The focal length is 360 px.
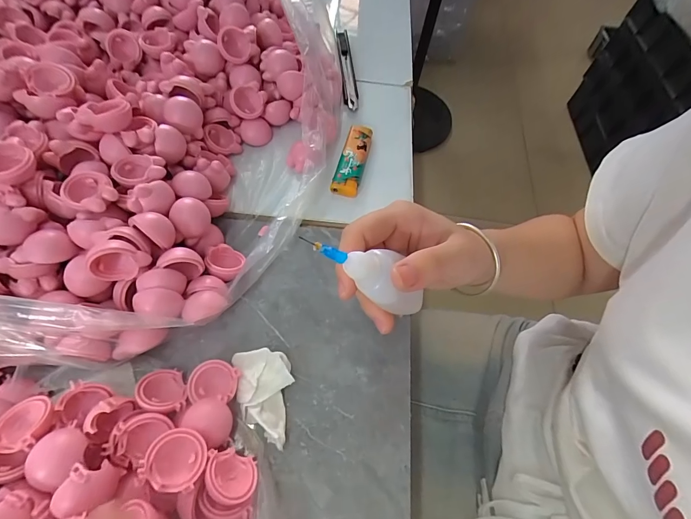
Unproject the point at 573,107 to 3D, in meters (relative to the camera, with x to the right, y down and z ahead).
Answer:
(0.976, -0.650, 1.539)

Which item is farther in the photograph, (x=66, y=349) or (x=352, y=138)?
(x=352, y=138)

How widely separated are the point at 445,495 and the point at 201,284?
1.067 ft

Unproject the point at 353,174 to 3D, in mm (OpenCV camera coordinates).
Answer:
(7, -76, 320)

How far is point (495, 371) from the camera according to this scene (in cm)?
42.6

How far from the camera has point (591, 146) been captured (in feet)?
4.556

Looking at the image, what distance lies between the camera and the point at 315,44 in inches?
13.61

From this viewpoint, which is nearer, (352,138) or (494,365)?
(352,138)

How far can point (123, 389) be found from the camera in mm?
233

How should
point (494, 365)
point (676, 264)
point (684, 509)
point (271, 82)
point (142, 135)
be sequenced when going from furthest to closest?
point (494, 365)
point (271, 82)
point (142, 135)
point (676, 264)
point (684, 509)

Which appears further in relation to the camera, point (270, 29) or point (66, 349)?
point (270, 29)

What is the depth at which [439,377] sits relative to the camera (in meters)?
0.427

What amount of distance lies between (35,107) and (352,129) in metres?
0.247

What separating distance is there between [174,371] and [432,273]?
17.6cm

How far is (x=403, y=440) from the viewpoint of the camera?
23.4 centimetres

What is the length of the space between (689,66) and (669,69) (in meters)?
0.046

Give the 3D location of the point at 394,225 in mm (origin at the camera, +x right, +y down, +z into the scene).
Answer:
(31, -21, 223)

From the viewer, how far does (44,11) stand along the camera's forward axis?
0.342 m

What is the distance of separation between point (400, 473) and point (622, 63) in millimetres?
1630

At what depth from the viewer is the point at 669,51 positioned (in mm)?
1120

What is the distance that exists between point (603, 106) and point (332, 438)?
1.672 m

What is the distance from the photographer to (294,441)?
22.9 centimetres

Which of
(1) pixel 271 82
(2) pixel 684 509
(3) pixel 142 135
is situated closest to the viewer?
(2) pixel 684 509
